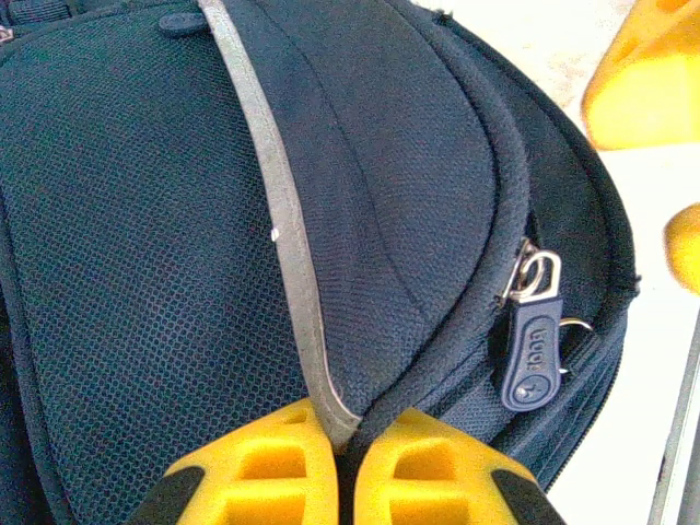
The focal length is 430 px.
The depth of the spot at <359, 202> is 4 inches.
The estimated depth of the spot at <280, 352> from the camera is 5 inches.
In terms of distance to the camera, between the spot at <476, 408> and the spot at <625, 167> the larger belongs to the spot at <625, 167>.
As the crow flies, the spot at <359, 202> to the spot at <48, 190> is 5 inches.
Of the spot at <163, 396> and the spot at <53, 189>, the camera is farther from the spot at <53, 189>.
In this image, the depth of the spot at <48, 190> is roughly 6 inches.
The real-world distance between the spot at <625, 167> and the spot at <53, 189> is approximately 14 inches.
